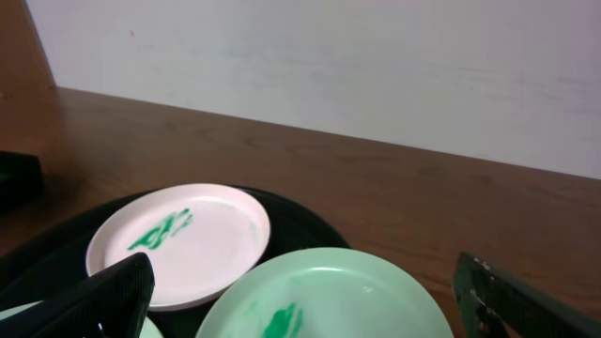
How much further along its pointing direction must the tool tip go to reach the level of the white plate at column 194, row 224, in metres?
0.236 m
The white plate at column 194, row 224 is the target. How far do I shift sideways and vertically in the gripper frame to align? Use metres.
Left by 0.127 m / down by 0.147 m
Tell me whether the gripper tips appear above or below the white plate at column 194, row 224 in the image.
Below
